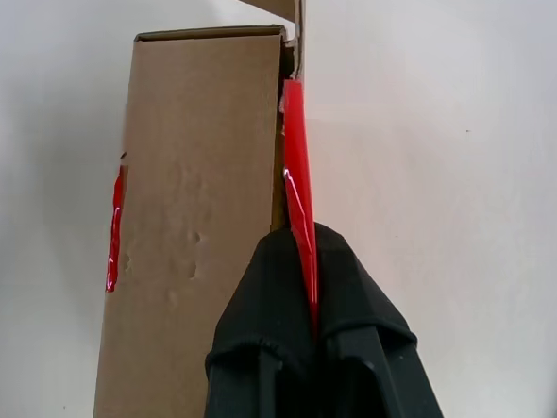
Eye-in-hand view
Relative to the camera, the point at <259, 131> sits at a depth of 11.1 cm.
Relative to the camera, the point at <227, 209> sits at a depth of 11.1 cm.
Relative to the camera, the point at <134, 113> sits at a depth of 12.3 cm.
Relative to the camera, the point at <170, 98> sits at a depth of 12.0 cm.
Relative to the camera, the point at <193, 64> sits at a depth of 11.9 cm.
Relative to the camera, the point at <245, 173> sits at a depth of 11.1 cm.
